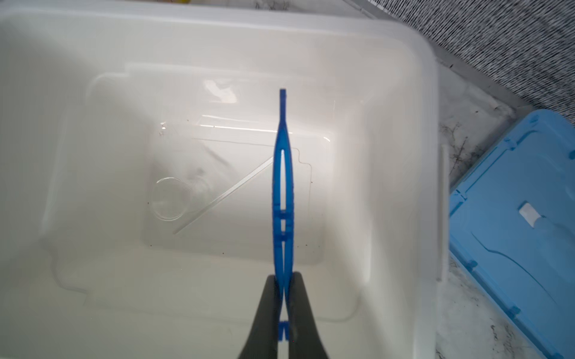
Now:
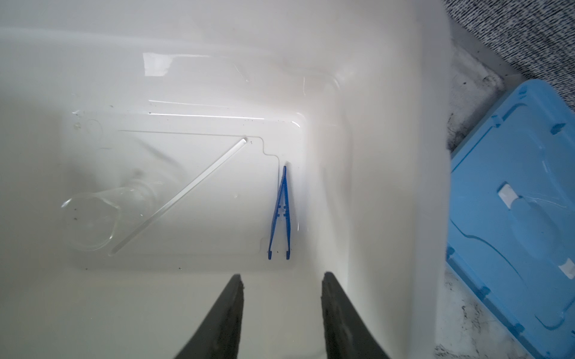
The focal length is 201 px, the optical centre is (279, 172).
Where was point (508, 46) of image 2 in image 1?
[516, 82]
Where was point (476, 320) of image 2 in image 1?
[508, 343]
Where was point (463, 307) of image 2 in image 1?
[492, 326]
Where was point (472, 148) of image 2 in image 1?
[488, 167]
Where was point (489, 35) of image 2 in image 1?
[497, 73]
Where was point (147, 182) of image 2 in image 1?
[206, 178]
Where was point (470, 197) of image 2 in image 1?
[490, 213]
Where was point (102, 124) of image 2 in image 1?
[179, 133]
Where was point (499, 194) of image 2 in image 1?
[519, 212]
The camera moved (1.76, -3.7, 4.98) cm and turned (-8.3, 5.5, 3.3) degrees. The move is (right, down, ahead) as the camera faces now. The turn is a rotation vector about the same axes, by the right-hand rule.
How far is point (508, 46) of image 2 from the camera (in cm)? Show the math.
Same point in image 1: (516, 82)
Lens distortion: small, but non-square pixels can throw off triangulation
Depth by eye ≈ 27.4 cm
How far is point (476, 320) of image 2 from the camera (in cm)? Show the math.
Same point in image 1: (508, 343)
Lens distortion: small, but non-square pixels can throw off triangulation
Depth by eye ≈ 28.0 cm
